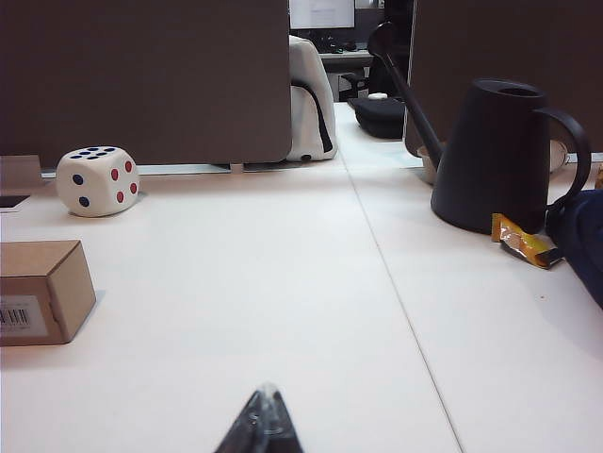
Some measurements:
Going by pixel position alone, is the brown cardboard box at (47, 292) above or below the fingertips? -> above
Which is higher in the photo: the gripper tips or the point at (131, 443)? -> the gripper tips
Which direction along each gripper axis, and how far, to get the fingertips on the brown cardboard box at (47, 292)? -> 20.2cm to the left, 14.3cm down, 19.9cm forward
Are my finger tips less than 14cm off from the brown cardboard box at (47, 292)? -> no
